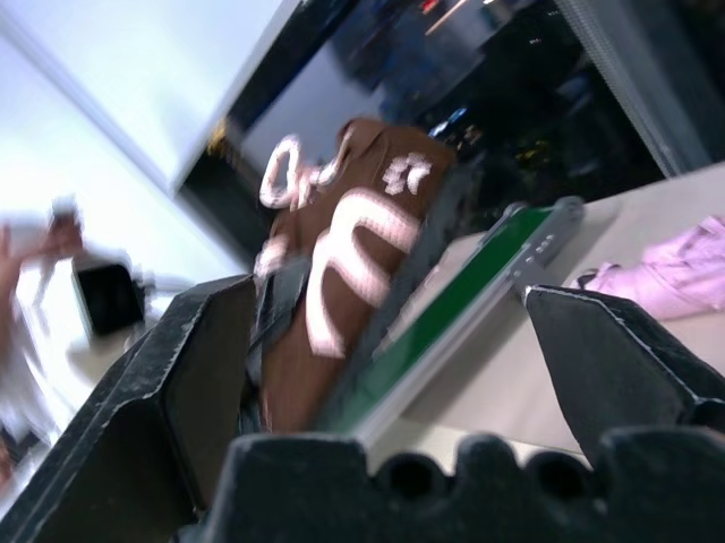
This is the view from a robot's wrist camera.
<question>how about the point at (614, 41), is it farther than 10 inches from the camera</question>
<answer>Yep.</answer>
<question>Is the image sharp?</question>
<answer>Not entirely; the gripper is fairly clear, but the left side and background are blurry.</answer>
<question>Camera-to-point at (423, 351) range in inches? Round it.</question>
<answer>18 inches.</answer>
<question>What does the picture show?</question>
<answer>A tilted view past dark gripper jaws shows a brown item with pale pink markings, a green and grey flat object, and a pink item on a pale surface, with a blurry background.</answer>
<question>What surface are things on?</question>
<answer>They are on a pale, light-coloured tabletop.</answer>
